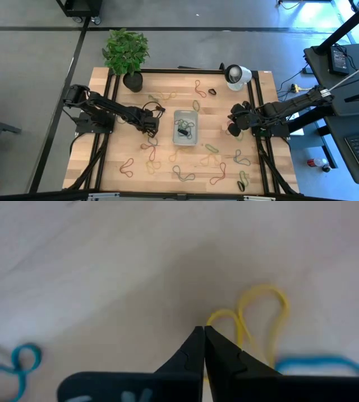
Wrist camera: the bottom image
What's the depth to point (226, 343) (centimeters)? Roughly 8.1 centimeters.
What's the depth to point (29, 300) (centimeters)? Roughly 11.0 centimeters.
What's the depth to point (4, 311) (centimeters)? Roughly 11.2 centimeters.
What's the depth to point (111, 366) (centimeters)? Roughly 11.8 centimeters.
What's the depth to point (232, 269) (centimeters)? Roughly 10.4 centimeters.
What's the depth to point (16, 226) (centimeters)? Roughly 10.1 centimeters.
